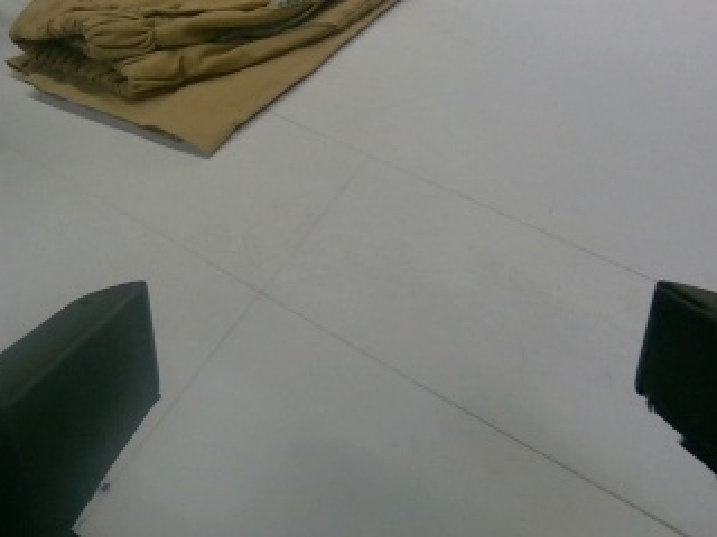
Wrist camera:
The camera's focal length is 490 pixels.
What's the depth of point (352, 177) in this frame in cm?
24.4 centimeters.
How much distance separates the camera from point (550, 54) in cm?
28.9 centimeters.
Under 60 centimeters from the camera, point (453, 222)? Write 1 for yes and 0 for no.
1
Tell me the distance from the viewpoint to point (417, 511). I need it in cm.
16.9 centimeters.
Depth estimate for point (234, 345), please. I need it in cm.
20.0 centimeters.
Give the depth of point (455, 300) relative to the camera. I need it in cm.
20.9 centimeters.
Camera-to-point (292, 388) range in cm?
19.1 centimeters.
